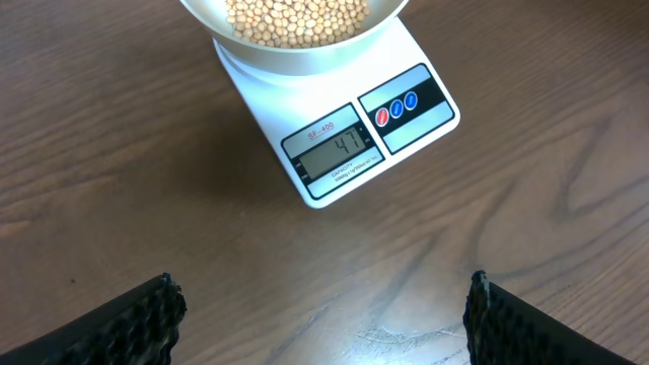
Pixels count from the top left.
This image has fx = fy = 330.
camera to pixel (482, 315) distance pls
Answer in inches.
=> 3.7 inches
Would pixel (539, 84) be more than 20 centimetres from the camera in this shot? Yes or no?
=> yes
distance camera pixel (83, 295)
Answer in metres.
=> 0.253 metres
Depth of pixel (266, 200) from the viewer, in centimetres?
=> 27.5 centimetres
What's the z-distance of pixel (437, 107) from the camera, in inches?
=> 11.0 inches
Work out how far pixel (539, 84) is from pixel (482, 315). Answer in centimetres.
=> 29.8 centimetres
